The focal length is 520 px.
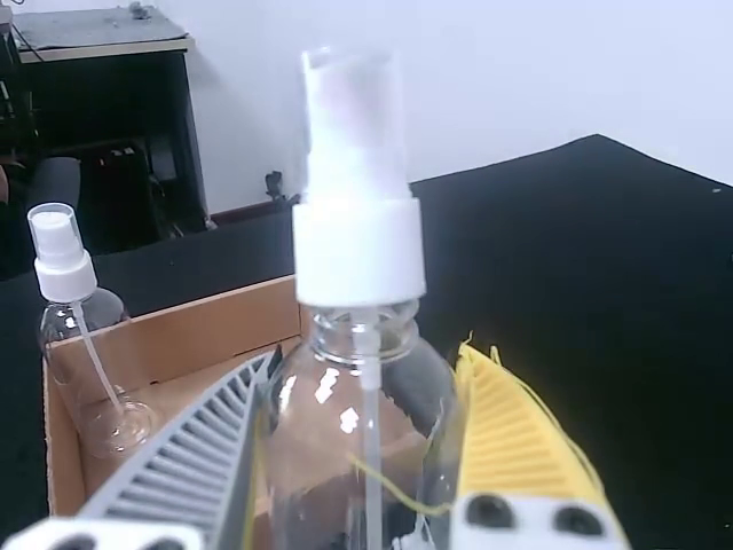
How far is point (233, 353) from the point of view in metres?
0.350

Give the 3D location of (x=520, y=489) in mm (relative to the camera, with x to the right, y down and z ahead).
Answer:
(26, 35, 83)

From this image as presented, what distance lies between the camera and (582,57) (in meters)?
0.704

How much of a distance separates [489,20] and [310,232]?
83.6cm

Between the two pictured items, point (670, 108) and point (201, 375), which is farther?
point (670, 108)

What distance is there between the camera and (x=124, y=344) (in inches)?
10.76

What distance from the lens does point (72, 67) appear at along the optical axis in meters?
1.331

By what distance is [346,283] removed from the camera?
96 millimetres

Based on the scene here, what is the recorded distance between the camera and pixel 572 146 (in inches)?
29.05

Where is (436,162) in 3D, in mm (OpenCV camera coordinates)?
(163, -208, 1020)

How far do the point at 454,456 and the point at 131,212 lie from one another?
1586 mm

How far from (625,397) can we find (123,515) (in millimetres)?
349

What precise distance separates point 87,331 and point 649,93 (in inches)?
26.64

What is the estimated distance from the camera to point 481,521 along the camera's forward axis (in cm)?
7.6

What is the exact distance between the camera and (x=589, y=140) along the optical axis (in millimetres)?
755

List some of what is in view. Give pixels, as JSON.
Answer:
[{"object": "clear bottle", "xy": [357, 435]}]

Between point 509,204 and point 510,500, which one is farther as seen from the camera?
point 509,204

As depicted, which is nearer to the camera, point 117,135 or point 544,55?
point 544,55
